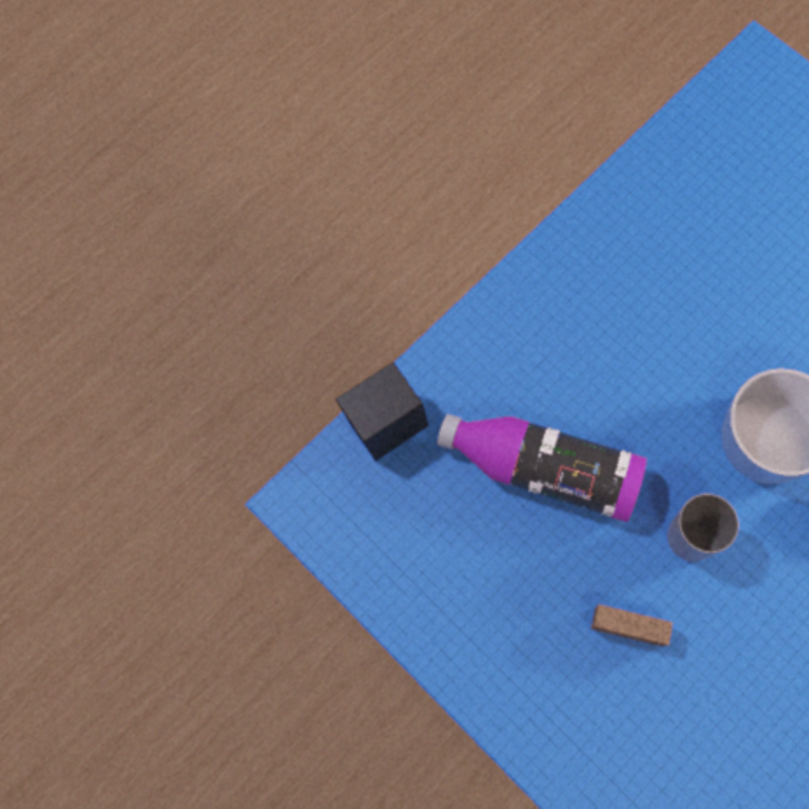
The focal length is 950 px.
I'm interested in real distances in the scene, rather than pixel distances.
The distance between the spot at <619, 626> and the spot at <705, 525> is 0.127m.
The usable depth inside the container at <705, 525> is 0.068m.
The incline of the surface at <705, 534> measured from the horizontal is 1°.
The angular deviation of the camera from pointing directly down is 18°.
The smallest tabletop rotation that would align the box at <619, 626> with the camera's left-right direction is 15°.
